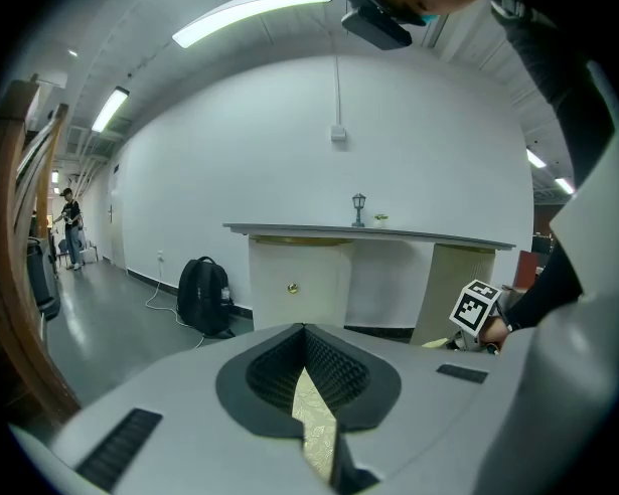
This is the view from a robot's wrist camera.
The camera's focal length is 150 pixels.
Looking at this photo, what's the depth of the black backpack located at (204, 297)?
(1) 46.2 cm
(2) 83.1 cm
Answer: (2) 83.1 cm
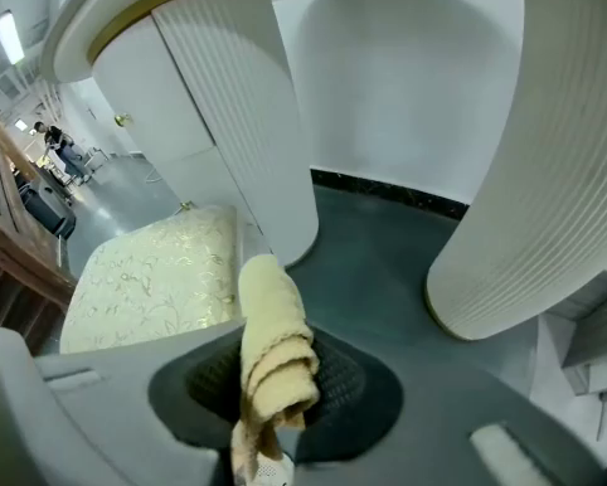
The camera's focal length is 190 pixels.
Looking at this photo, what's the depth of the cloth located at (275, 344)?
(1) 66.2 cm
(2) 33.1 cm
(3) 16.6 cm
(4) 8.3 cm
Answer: (4) 8.3 cm
